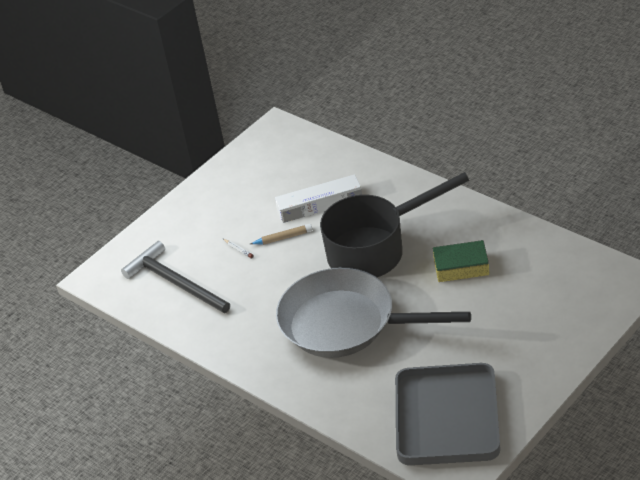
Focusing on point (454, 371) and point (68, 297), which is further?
point (68, 297)

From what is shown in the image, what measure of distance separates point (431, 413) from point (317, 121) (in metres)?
1.944

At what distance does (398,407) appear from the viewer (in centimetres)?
298.8

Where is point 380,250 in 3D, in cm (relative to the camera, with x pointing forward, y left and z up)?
(323.0, -12.6, -2.2)

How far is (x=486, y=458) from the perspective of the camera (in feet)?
9.422

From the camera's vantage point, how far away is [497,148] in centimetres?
456.8

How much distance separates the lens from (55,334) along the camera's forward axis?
422.6 centimetres

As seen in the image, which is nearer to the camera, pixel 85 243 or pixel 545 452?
pixel 545 452

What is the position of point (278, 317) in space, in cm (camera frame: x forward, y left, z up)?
(316.7, 8.5, -15.9)

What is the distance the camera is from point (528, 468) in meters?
3.680

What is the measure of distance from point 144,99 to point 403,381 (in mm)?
1768

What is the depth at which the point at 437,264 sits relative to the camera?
322.6cm

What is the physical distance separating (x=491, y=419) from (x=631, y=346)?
108.6 centimetres

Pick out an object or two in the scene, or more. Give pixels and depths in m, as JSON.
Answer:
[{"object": "marker", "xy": [283, 234], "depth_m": 3.392}, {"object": "tray", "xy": [446, 414], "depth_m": 2.968}]

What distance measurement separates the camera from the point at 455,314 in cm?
306.8

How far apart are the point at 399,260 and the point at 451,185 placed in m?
0.194

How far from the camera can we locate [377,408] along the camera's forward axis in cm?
300.6

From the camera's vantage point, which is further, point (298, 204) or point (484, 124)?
point (484, 124)
